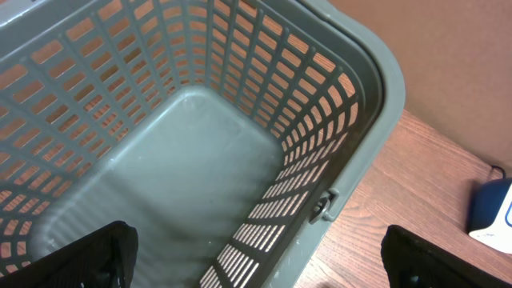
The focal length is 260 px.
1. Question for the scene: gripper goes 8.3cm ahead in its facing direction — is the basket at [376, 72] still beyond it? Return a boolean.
true
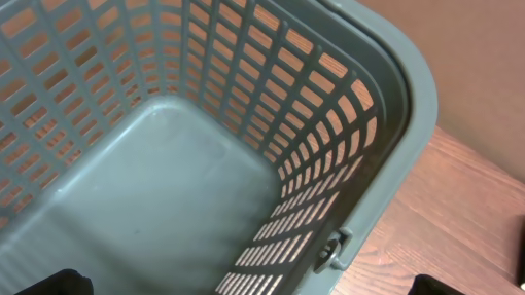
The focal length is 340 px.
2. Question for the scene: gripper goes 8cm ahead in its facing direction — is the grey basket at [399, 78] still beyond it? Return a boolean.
true
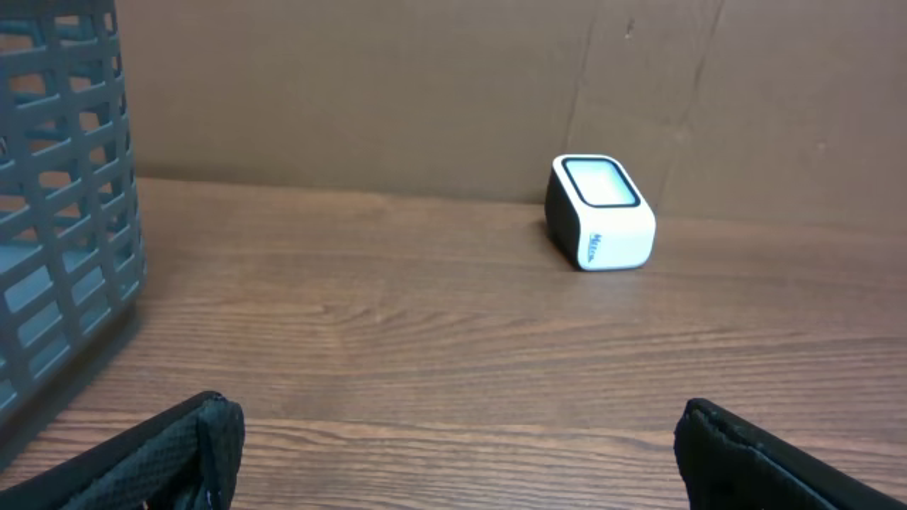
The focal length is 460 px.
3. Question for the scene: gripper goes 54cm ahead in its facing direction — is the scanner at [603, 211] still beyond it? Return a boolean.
false
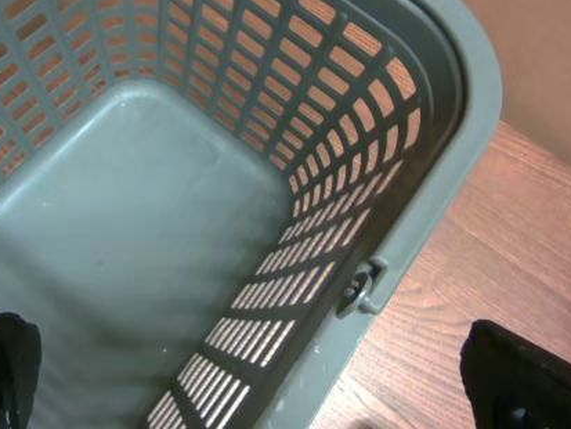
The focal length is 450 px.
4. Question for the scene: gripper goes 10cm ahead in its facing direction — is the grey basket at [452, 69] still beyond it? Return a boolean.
true
